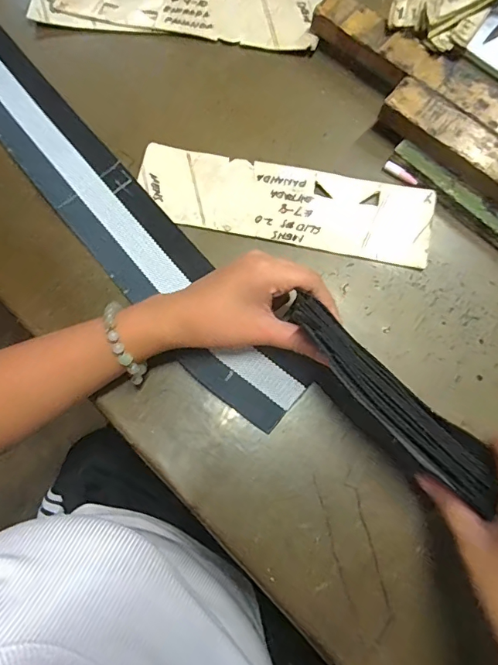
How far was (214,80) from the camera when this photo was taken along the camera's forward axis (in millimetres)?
444

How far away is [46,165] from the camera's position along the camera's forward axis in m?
0.41

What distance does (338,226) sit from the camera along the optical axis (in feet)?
1.33

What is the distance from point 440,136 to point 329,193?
104mm

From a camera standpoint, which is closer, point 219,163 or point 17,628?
point 17,628

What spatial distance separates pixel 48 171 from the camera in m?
0.41

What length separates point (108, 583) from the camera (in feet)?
0.78

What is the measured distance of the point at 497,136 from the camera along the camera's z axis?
38.5 cm

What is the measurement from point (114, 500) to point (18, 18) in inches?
20.19

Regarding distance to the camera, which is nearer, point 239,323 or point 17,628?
point 17,628

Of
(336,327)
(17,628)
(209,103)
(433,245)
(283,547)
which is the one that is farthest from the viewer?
(209,103)

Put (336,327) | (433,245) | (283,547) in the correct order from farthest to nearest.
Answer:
(433,245) → (283,547) → (336,327)

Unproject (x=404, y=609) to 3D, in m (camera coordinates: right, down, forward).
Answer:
(0.113, 0.201, 0.341)

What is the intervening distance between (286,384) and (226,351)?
0.06 metres

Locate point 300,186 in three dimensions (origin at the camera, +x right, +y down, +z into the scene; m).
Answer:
(0.048, -0.136, 0.412)

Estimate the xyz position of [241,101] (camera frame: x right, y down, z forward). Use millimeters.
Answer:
(-7, -236, 442)

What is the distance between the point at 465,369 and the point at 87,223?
14.07 inches

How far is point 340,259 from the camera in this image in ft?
1.31

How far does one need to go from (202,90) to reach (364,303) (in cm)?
27.1

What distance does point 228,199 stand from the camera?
0.41m

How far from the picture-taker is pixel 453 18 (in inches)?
16.15

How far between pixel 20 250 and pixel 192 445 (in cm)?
23.6

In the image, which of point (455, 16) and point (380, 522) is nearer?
point (380, 522)
